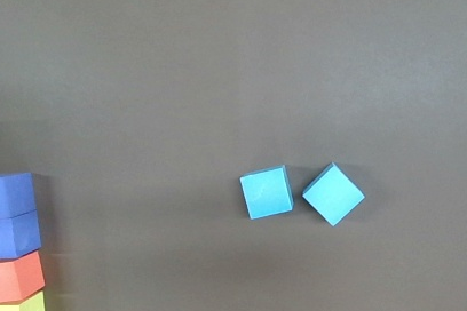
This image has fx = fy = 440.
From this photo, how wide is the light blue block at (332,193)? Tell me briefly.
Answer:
Approximately 2.5 inches.
